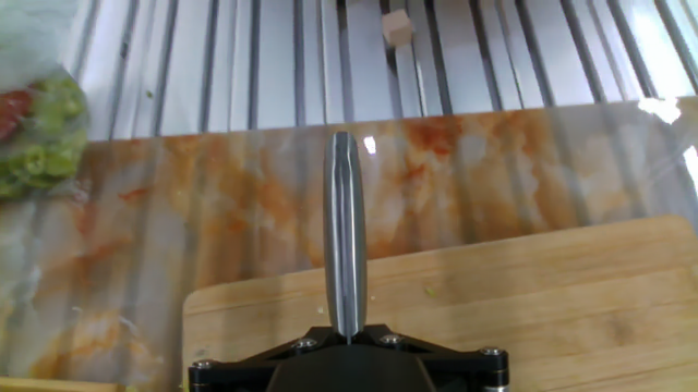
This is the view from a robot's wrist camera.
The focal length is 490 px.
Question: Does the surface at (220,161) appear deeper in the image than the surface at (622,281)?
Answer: Yes

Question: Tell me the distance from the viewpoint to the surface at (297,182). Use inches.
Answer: 15.1

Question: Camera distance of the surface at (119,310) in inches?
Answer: 13.6

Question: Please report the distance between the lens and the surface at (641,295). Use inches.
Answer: 12.2

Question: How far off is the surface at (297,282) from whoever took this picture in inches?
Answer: 12.9

